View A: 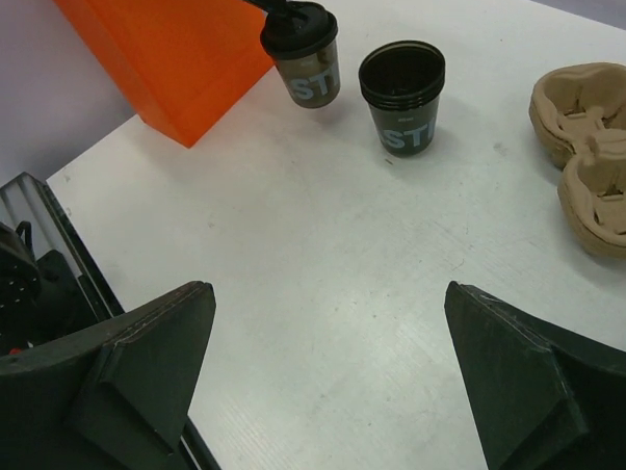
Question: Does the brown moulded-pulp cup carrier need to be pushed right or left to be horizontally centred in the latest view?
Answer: Left

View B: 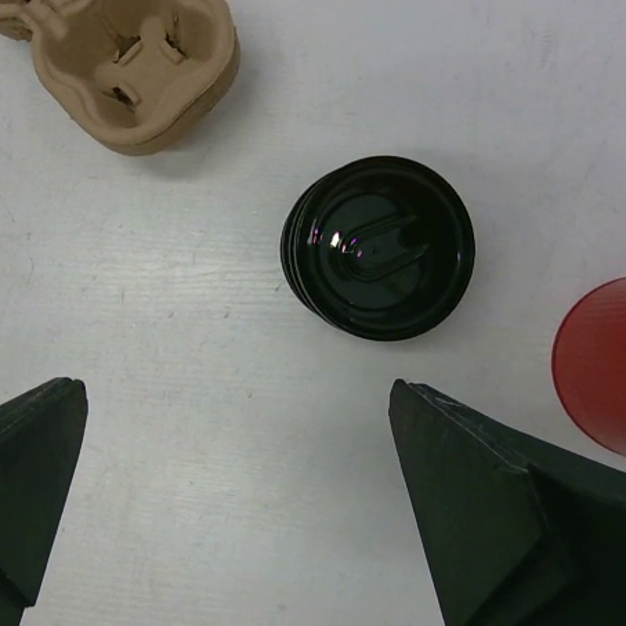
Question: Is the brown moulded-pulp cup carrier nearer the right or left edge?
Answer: Left

